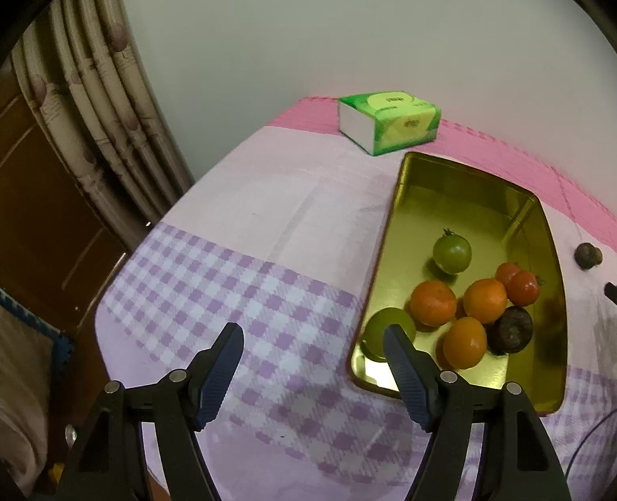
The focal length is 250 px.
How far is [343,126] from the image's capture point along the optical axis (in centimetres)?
34.3

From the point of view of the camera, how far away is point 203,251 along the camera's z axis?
246 mm

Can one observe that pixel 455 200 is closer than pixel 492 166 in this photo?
Yes

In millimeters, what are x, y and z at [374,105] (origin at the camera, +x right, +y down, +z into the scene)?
(88, -198, 283)

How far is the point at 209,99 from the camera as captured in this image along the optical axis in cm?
61.0

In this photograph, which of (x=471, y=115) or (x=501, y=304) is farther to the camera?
(x=471, y=115)

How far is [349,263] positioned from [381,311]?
64 mm

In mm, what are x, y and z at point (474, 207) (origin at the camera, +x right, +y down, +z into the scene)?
(196, -53, 239)

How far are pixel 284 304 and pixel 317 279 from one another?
0.117ft

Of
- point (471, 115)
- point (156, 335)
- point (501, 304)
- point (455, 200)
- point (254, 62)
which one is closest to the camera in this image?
point (501, 304)

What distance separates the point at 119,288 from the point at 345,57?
0.544 m

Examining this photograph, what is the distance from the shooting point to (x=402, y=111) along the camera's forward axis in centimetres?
27.5

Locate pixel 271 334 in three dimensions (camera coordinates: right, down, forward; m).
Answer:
(-0.029, 0.066, 0.185)

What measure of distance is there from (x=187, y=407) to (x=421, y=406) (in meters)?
0.075

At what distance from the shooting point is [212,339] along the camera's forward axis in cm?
18.8

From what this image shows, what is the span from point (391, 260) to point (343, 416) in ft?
0.452

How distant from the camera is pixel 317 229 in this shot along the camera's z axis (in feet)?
0.796

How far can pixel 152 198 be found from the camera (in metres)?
0.865

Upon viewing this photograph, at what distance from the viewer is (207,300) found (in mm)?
211

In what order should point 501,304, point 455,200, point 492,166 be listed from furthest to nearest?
point 492,166
point 455,200
point 501,304

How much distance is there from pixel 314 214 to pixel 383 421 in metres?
0.202

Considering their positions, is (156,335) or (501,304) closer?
(501,304)

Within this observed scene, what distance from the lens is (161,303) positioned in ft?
0.702
